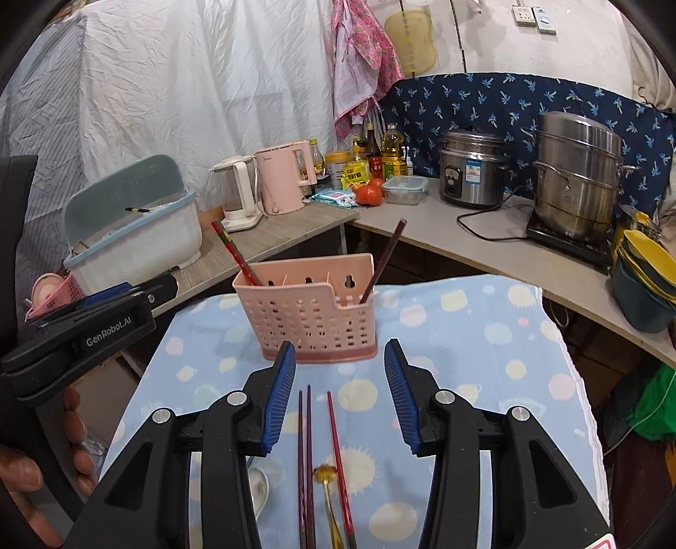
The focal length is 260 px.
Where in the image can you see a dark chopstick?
(382, 262)

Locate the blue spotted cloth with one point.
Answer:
(486, 338)

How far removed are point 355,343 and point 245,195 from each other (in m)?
0.58

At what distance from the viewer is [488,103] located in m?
0.73

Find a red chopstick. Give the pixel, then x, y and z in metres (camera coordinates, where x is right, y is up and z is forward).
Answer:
[237, 254], at (-0.149, 0.044, 0.357)

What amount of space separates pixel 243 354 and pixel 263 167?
615mm

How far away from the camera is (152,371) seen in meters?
0.39

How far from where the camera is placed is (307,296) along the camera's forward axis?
32.0cm

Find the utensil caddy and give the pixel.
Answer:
(311, 311)

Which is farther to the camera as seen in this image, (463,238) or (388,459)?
(463,238)

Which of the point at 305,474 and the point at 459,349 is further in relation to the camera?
the point at 459,349

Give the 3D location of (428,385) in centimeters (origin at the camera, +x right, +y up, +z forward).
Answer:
(3.2, -3.6, 8.5)

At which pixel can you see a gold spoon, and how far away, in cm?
[328,494], 22.4 cm

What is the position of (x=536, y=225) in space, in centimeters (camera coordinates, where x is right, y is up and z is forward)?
(54.0, 16.1, 55.8)

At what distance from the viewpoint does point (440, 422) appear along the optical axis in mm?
68

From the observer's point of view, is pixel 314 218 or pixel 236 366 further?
pixel 314 218

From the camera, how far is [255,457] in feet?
0.89

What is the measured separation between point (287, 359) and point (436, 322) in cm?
36.3

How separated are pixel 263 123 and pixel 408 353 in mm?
960

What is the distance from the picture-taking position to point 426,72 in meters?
0.91

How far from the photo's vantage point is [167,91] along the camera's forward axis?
1.731 feet

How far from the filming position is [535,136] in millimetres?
497
